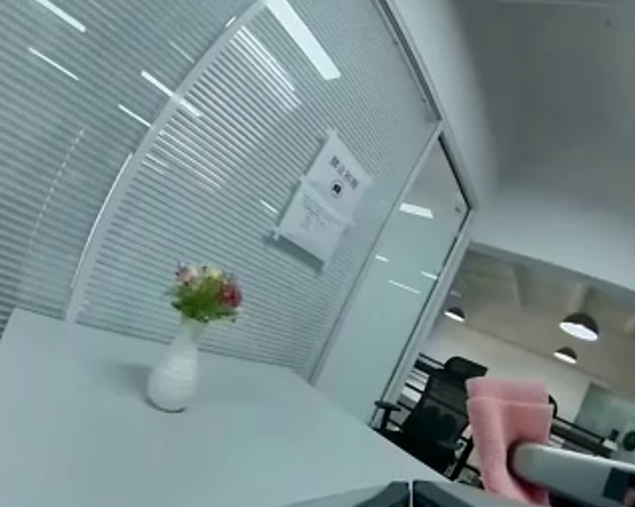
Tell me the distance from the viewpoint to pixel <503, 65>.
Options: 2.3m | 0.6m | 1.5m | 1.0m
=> 2.3m
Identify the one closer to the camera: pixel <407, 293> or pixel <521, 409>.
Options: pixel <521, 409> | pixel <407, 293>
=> pixel <521, 409>
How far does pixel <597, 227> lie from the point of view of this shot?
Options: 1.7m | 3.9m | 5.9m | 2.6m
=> 1.7m
